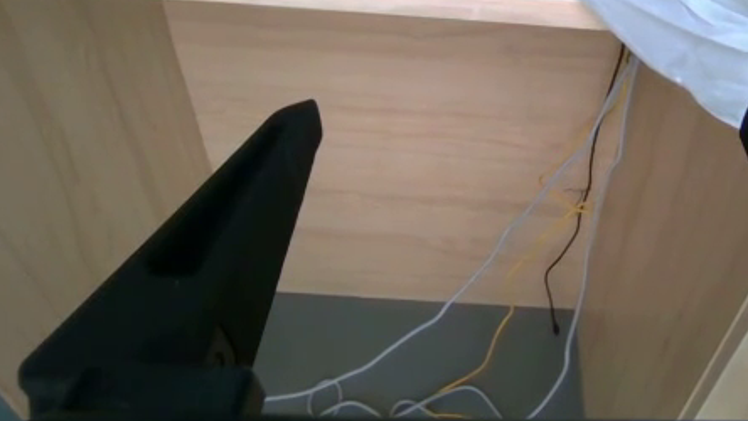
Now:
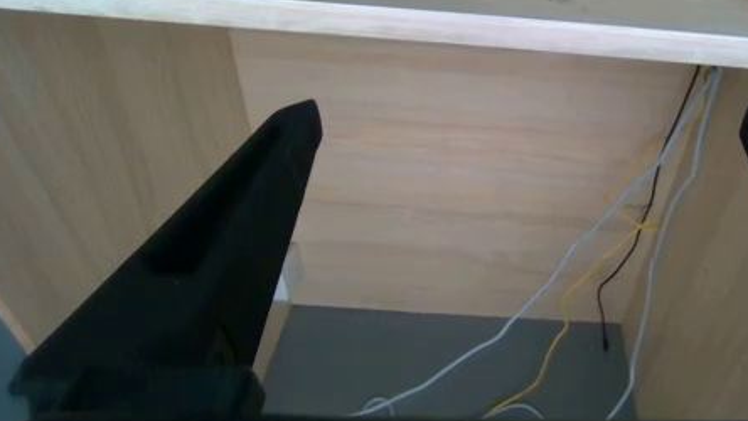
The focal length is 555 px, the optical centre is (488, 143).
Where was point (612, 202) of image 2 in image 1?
[551, 187]
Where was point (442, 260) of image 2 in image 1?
[391, 243]
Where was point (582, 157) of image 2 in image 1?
[517, 141]
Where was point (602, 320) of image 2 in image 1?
[550, 306]
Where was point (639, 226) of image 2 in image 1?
[574, 209]
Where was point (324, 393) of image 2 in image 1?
[274, 371]
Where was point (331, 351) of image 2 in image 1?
[284, 331]
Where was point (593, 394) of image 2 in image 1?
[538, 378]
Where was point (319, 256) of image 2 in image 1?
hidden
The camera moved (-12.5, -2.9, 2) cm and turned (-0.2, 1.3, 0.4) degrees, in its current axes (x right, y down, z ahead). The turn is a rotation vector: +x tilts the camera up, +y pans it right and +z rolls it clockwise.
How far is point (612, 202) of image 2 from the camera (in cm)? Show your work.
Match in image 1: (551, 187)
Lens distortion: small
Without the rotation = (551, 187) rotated by (0.2, -1.3, -0.4) degrees = (539, 185)
Shift in x = 539 − 612 = -73 px
Pixels from centre = 539 − 488 = 51 px
Depth = (focal length × move right − pixels from centre × move ahead) / shift = (555 × (-12.5) − 51 × 2) / (-73) = (-6937.5 − 102) / (-73) = -7039.5 / (-73) = 96.4 cm
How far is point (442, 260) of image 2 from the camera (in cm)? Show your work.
Match in image 1: (391, 243)
Lens distortion: small
Without the rotation = (391, 243) rotated by (0.2, -1.3, -0.4) degrees = (379, 242)
Shift in x = 379 − 442 = -63 px
Pixels from centre = 379 − 488 = -109 px
Depth = (focal length × move right − pixels from centre × move ahead) / shift = (555 × (-12.5) − (-109) × 2) / (-63) = (-6937.5 − (-218)) / (-63) = -6719.5 / (-63) = 106.7 cm
